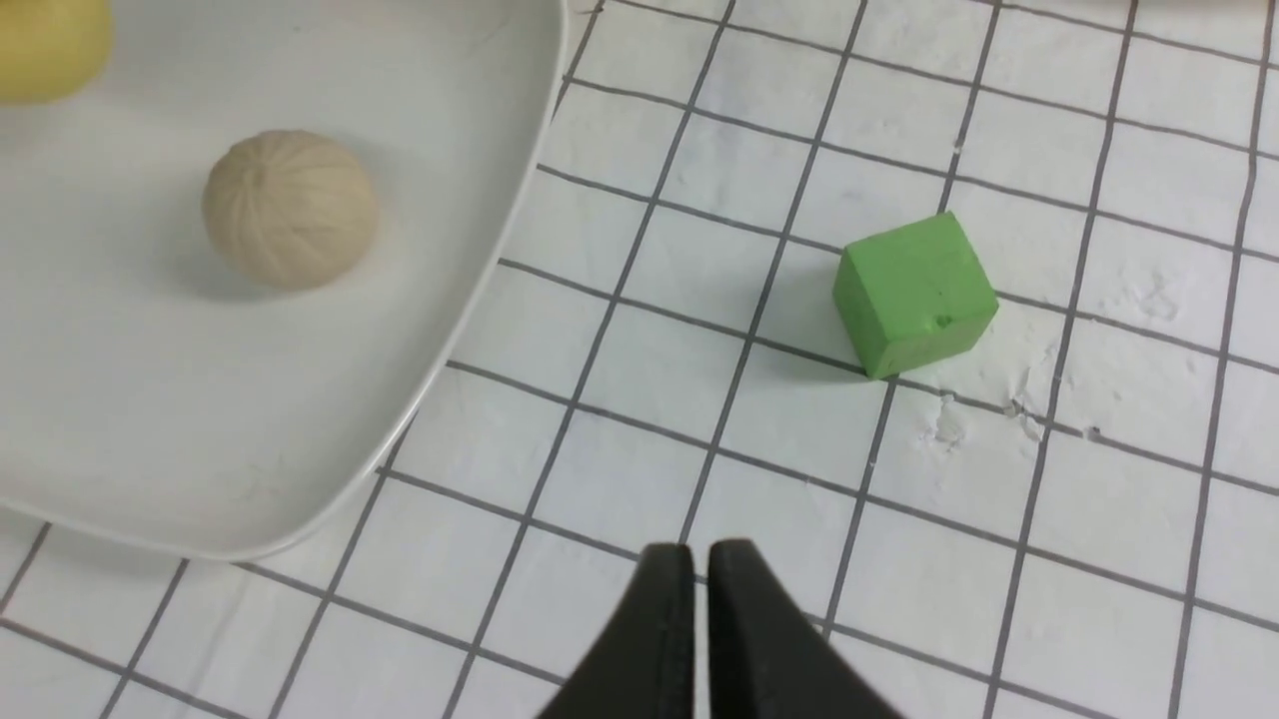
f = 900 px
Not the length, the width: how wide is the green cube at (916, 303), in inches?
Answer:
1.8 inches
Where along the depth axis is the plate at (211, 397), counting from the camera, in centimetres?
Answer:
28.9 centimetres
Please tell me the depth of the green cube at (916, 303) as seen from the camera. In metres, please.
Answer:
0.263 metres
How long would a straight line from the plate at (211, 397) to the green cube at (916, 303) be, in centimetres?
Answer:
22.0 centimetres
